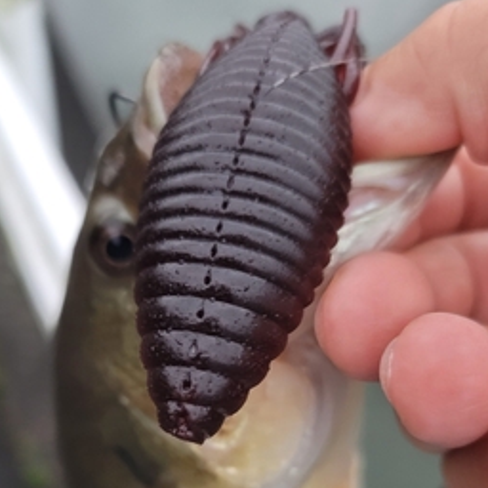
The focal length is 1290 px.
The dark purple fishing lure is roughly 0.03m across.
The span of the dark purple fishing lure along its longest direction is 0.07m.
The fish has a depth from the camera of 0.27m.
